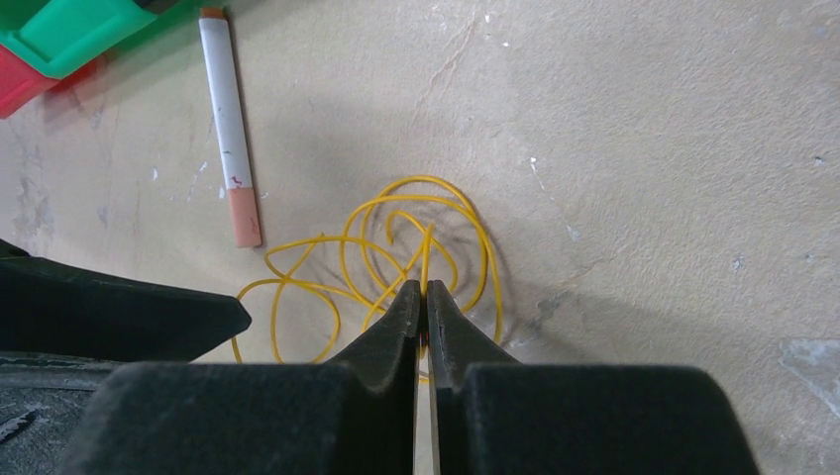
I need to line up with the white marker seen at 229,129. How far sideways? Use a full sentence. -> The horizontal offset in the image from the tool tip to the white marker seen at 229,129 is 99 mm to the left.
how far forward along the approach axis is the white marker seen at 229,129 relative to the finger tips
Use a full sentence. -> The fingertips would draw level with the white marker seen at 229,129 after a forward move of 100 mm.
